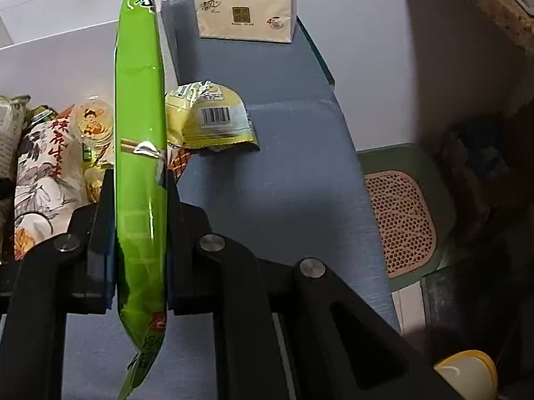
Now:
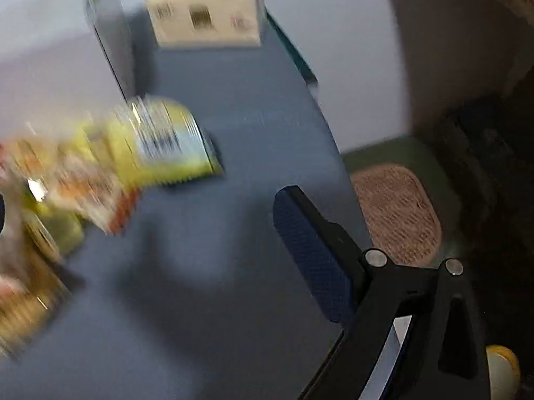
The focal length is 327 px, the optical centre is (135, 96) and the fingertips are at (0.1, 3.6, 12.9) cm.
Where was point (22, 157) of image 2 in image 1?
[85, 122]
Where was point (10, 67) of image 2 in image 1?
[63, 41]
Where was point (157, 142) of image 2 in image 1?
[214, 116]
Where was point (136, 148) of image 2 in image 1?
[198, 117]
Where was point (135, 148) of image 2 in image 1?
[197, 117]
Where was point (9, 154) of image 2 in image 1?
[73, 119]
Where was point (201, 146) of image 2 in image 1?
[247, 122]
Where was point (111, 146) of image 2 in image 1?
[170, 115]
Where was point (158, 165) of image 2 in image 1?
[212, 134]
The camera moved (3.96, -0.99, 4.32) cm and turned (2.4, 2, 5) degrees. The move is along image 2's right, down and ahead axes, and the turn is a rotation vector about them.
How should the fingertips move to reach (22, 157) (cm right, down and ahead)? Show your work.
Same point in image 1: (85, 122)
Lens distortion: too large to triangulate
Depth by eye ~ 25.9 cm
Right of the camera ~ -9.4 cm
Down from the camera ~ 5.1 cm
From the fingertips = (right, down, depth) - fingertips = (-9.4, 5.1, 25.9) - (0.1, 3.6, 12.9) = (-9.5, 1.5, 13.0) cm
Between the fingers? no
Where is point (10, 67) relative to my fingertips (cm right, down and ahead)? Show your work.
Same point in image 1: (63, 41)
Lens distortion: too large to triangulate
Depth by eye ~ 26.3 cm
Right of the camera ~ -10.6 cm
Down from the camera ~ -2.5 cm
From the fingertips = (right, down, depth) - fingertips = (-10.6, -2.5, 26.3) - (0.1, 3.6, 12.9) = (-10.7, -6.1, 13.4) cm
Between the fingers? no
